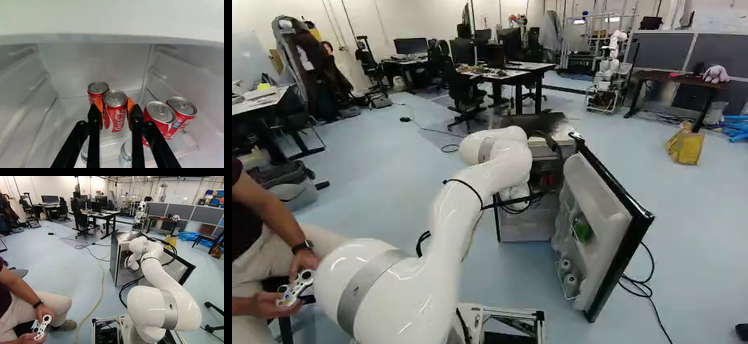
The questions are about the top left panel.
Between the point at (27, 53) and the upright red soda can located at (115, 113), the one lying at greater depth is the point at (27, 53).
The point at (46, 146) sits 22.8 cm from the camera.
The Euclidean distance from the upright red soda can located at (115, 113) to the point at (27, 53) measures 25.9 cm.
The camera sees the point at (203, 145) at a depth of 18.8 cm.
